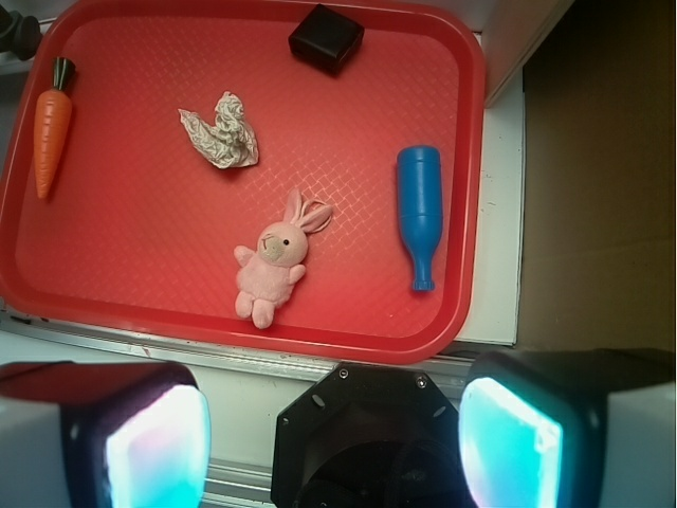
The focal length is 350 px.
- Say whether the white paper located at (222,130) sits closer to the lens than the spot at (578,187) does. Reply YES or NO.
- NO
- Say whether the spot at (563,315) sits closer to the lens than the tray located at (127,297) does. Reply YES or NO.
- YES
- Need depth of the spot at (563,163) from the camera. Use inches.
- Roughly 9.4 inches from the viewpoint.
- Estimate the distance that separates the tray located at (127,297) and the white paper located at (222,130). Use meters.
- It comes to 0.161 meters.
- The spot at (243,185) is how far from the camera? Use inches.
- The depth is 11.7 inches.
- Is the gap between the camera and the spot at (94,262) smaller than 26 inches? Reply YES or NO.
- YES
